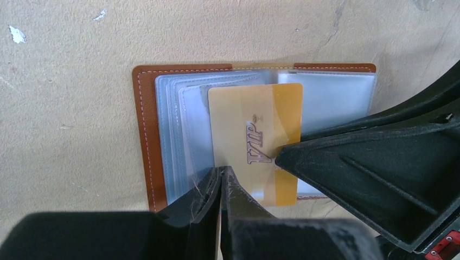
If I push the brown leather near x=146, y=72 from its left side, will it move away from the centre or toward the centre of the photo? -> Toward the centre.
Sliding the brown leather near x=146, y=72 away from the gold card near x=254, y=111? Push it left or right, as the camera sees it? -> Left.
